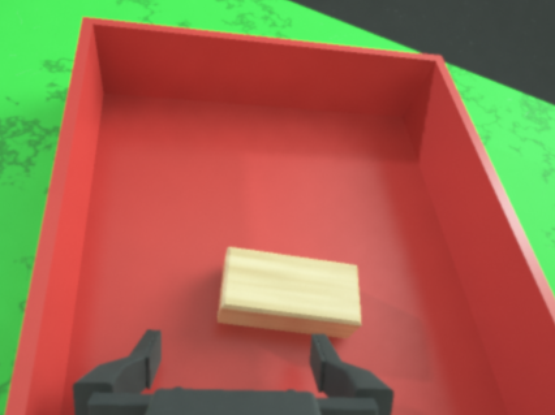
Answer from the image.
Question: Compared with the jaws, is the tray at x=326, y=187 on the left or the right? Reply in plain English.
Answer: Horizontally, the tray at x=326, y=187 is offset from the gripper to the right.

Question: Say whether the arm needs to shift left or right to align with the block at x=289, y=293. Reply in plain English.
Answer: In this image, the block at x=289, y=293 sits on the gripper's right.

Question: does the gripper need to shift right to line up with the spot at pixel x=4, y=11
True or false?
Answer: False.

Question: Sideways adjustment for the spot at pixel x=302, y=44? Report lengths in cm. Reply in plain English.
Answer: Measured sideways from the fingers, the position of the spot at pixel x=302, y=44 is 3.8 centimeters right.

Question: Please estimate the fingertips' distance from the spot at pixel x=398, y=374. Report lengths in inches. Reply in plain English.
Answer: The separation between the fingertips and the spot at pixel x=398, y=374 measures 3.2 inches.

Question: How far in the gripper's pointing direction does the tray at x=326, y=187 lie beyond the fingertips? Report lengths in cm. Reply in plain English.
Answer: Only counting the approach direction, the tray at x=326, y=187 is forward of the fingertip plane by 9.0 centimeters.

